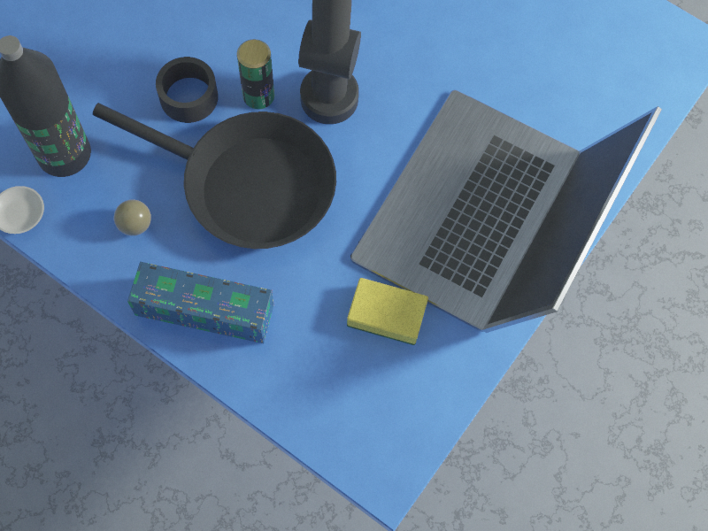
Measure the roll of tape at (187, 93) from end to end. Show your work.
Actual size ~ 10.8 cm
Edge pixels: (180, 57), (193, 121)
Apparent size = sqrt((193 - 180)**2 + (121 - 57)**2) = 65 px
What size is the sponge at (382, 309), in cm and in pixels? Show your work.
Actual size ~ 10.8 cm
Edge pixels: (352, 301), (421, 321)
Apparent size = sqrt((421 - 352)**2 + (321 - 301)**2) = 72 px
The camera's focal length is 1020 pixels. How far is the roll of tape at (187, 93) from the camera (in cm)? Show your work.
Distance from the camera = focal length * actual size / apparent size = 1020 * 10.8 / 65 = 169.5 cm
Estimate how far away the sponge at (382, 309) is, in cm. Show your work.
Distance from the camera = focal length * actual size / apparent size = 1020 * 10.8 / 72 = 153.0 cm
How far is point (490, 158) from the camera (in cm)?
166.1
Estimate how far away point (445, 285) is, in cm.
158.0
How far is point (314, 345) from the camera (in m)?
1.552
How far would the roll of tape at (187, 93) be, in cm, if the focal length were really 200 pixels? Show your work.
Distance from the camera = focal length * actual size / apparent size = 200 * 10.8 / 65 = 33.2 cm
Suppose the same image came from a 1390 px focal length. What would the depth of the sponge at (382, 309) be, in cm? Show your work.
Distance from the camera = focal length * actual size / apparent size = 1390 * 10.8 / 72 = 208.5 cm
